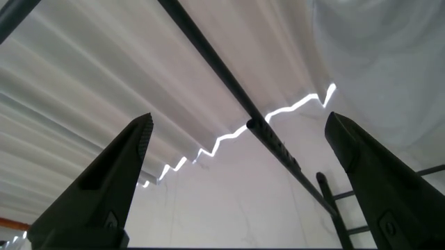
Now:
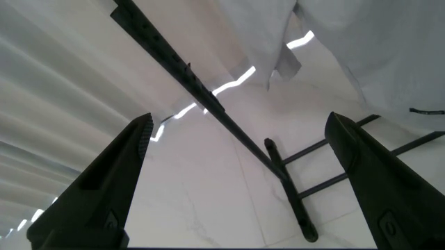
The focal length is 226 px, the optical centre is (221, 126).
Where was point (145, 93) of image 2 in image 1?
[208, 114]
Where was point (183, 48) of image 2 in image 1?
[248, 80]
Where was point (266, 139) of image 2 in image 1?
[318, 173]
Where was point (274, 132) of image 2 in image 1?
[326, 166]
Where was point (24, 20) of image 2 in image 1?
[127, 58]
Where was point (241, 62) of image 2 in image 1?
[298, 92]
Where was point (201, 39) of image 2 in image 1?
[264, 74]
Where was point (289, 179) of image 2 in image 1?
[338, 215]
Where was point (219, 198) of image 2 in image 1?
[271, 219]
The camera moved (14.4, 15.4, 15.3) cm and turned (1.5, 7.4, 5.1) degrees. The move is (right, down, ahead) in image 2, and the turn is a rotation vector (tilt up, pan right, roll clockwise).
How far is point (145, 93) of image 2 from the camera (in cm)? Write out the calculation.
In image 1: (208, 114)
Lens distortion: small
Corrected for the turn = (208, 114) rotated by (-1.5, -7.4, -5.1) degrees = (178, 122)
Disparity in x = 178 - 145 = 33 px
Pixels from centre = 178 - 221 = -43 px
Depth = (focal length * move right - pixels from centre * move ahead) / disparity = (226 * 14.4 - (-43) * 15.3) / 33 = (3254.4 - (-657.9)) / 33 = 3912.3 / 33 = 118.6 cm
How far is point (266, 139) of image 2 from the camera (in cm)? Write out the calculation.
In image 1: (318, 173)
Lens distortion: small
Corrected for the turn = (318, 173) rotated by (-1.5, -7.4, -5.1) degrees = (289, 170)
Disparity in y = 170 - 139 = 31 px
Pixels from centre = 170 - 126 = 44 px
Depth = (focal length * move down - pixels from centre * move ahead) / disparity = (226 * 15.4 - 44 * 15.3) / 31 = (3480.4 - 673.2) / 31 = 2807.2 / 31 = 90.6 cm
